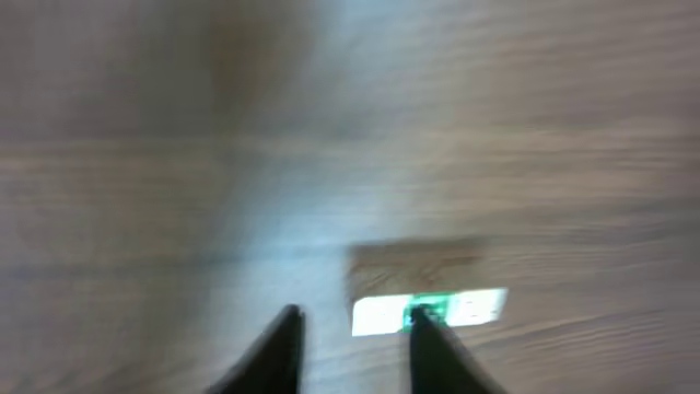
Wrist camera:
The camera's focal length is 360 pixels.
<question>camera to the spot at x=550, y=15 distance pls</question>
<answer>I'd estimate 17.1 centimeters.</answer>
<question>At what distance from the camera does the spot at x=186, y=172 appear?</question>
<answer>The depth is 18.6 centimeters.</answer>
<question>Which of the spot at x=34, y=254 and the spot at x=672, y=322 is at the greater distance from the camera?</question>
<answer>Looks like the spot at x=672, y=322.</answer>
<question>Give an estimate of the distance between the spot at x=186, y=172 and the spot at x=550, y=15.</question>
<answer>Best guess: 19.9 centimeters.</answer>
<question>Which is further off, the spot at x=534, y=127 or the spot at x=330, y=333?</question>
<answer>The farther one is the spot at x=330, y=333.</answer>
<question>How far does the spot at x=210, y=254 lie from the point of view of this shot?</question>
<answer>The camera is 21.2 centimeters from the spot at x=210, y=254.</answer>
